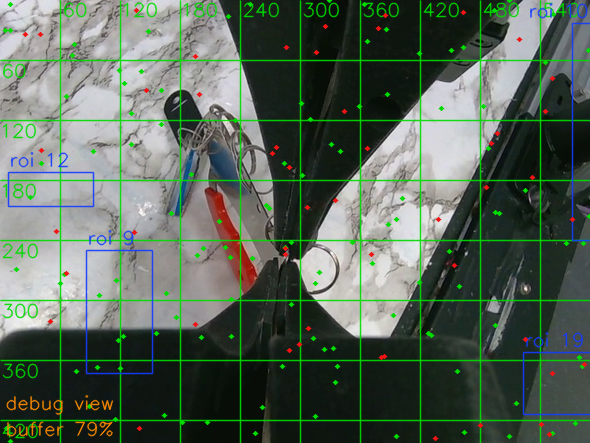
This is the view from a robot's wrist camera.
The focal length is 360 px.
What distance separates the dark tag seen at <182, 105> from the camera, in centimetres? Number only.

24.4

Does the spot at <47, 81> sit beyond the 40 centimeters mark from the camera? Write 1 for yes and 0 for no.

0

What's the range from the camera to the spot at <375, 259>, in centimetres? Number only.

28.7

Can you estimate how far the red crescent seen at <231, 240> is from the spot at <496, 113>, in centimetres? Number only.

33.1

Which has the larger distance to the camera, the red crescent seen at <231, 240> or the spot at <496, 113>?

spot at <496, 113>

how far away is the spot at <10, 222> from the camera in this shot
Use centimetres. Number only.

19.5

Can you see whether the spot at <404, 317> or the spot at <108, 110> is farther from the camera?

spot at <404, 317>

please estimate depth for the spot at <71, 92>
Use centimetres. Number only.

22.0

